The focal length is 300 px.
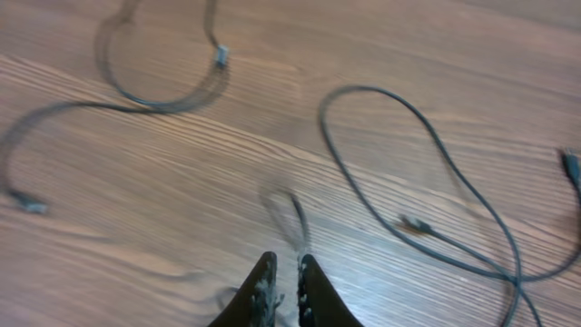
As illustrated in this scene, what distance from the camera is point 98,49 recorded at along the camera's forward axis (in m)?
0.398

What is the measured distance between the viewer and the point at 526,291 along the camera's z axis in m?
0.270

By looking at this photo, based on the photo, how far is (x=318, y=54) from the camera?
0.411 m

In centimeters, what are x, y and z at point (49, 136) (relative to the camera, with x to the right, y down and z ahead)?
(-27.2, -3.1, 32.8)

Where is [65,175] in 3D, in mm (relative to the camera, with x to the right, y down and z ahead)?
(-236, 12, 305)

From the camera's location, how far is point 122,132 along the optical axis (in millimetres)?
335

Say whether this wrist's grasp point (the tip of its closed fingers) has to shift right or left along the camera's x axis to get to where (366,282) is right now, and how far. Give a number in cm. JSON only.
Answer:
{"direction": "right", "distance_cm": 6.9}

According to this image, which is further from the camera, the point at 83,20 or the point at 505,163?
the point at 83,20

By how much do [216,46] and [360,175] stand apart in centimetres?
26.7

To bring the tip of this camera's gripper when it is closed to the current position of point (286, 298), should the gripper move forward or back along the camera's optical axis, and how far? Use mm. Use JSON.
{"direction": "forward", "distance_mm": 164}

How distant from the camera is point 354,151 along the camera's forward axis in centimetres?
33.6

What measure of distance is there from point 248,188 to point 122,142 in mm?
154

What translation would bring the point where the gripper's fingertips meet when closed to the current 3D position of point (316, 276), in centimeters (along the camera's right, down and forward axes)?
(0.7, -0.5, -1.9)

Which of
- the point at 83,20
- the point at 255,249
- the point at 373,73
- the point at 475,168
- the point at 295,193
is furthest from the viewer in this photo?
the point at 83,20

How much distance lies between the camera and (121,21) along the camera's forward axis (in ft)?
1.406

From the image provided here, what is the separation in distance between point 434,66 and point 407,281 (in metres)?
0.296

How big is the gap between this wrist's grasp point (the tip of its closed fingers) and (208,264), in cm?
19.9

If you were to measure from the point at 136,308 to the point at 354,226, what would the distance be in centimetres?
20.9

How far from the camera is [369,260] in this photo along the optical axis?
0.912 ft

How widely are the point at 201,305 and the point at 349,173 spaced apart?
192 millimetres

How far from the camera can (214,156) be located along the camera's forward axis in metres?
0.325

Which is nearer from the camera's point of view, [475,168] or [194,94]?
[475,168]

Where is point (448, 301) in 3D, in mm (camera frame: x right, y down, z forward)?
(141, 123, 263)

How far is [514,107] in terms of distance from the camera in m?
0.379

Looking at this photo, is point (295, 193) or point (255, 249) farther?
point (295, 193)

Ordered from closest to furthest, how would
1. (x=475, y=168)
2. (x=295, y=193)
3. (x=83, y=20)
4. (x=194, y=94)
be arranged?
1. (x=295, y=193)
2. (x=475, y=168)
3. (x=194, y=94)
4. (x=83, y=20)

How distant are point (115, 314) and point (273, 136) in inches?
8.84
